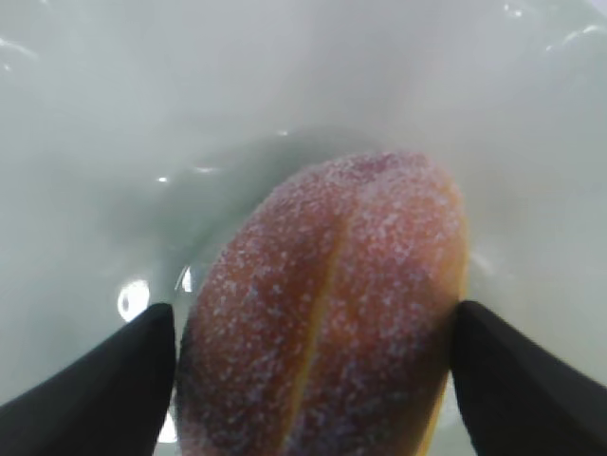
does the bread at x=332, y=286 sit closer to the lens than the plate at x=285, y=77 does yes
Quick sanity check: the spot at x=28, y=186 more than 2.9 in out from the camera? yes
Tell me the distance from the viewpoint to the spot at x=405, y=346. roughly 0.093 m
